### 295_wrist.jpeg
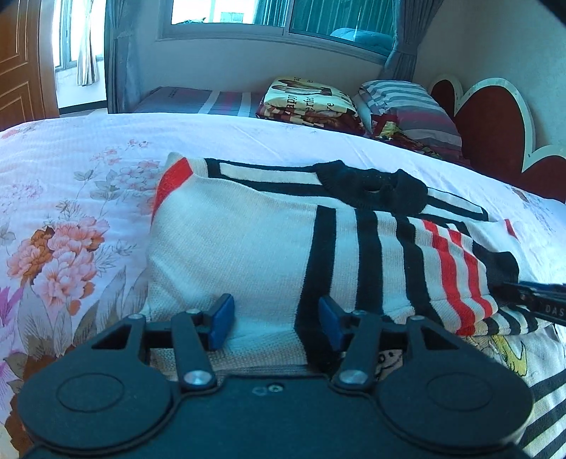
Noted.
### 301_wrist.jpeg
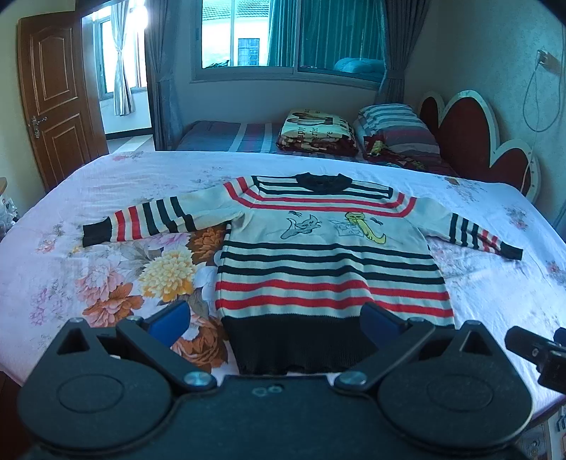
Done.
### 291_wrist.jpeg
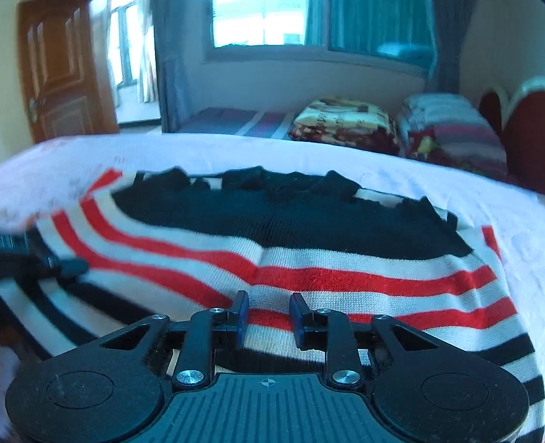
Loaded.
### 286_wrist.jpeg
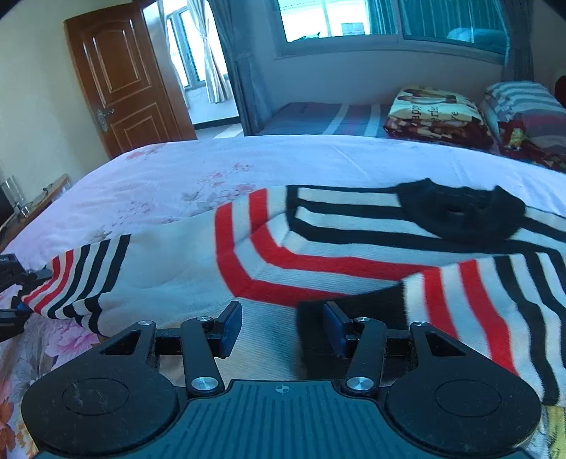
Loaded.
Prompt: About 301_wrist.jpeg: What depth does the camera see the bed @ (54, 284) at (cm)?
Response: 38.0

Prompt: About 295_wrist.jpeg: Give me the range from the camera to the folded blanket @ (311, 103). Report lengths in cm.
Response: 107.6

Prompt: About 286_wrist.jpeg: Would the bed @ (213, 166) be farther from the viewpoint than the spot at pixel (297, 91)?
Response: Nope

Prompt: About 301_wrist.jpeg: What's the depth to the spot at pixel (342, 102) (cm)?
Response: 193.5

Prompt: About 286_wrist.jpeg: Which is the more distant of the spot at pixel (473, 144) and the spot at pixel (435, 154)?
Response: spot at pixel (473, 144)

